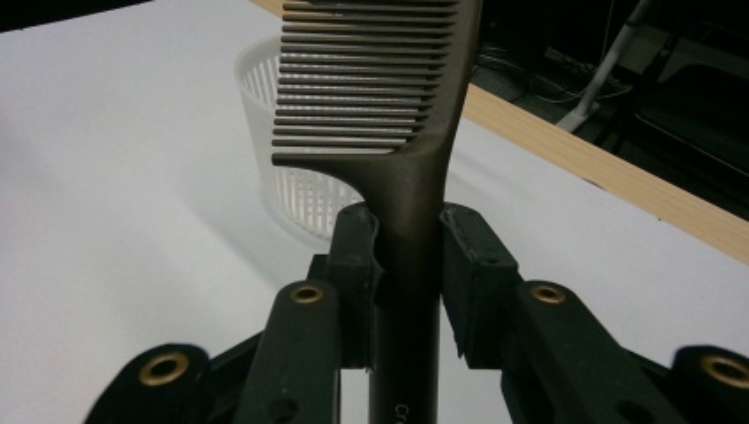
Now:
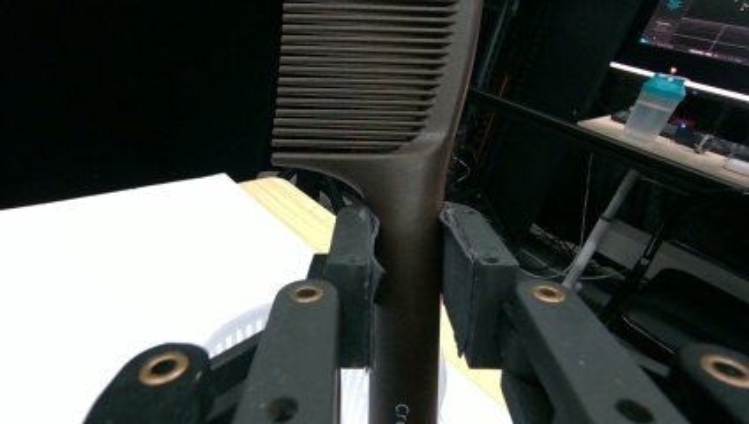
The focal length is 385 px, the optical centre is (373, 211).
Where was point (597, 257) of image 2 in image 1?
[617, 70]
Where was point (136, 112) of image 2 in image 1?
out of view
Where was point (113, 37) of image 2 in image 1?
out of view
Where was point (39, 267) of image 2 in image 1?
[82, 71]
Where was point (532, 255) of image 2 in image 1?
[548, 80]
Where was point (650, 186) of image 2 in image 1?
out of view
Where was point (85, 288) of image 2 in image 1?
[127, 83]
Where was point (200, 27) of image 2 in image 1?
out of view
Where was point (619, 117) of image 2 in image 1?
out of view
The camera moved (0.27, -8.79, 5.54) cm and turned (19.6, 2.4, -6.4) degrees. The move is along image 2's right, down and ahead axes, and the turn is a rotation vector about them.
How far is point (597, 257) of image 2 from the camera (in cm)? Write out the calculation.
Match in image 1: (617, 70)
Lens distortion: small
With the camera's turn undone = (617, 70) rotated by (-19.6, -2.4, 6.4) degrees = (590, 234)
Parallax in y = 234 - 257 = -23 px
Pixels from centre = 234 - 211 = 23 px
Depth = (focal length * move down - pixels from centre * move ahead) / parallax = (385 * (-8.79) - 23 * 5.54) / (-23) = (-3384.15 - 127.42) / (-23) = -3511.57 / (-23) = 152.7 cm
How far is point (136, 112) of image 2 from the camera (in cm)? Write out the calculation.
Match in image 1: out of view, so can't triangulate
Estimated depth ≈ 66.8 cm
